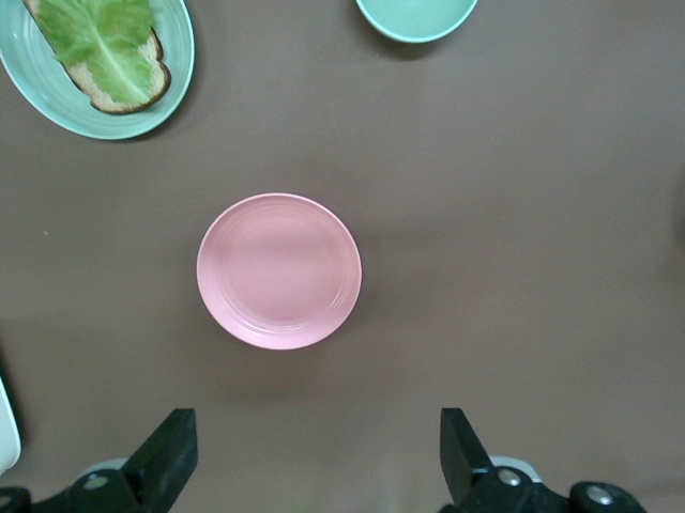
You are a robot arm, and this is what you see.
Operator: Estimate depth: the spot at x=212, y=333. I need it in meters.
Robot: 0.544 meters
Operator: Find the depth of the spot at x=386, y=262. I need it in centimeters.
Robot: 53.1 centimeters
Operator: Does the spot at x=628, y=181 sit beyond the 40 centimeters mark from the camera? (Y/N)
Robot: Y
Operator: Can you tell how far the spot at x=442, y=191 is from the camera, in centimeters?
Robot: 51.0 centimeters
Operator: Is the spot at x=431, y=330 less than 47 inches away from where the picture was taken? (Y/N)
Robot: Y
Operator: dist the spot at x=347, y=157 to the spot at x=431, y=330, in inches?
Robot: 10.0 inches
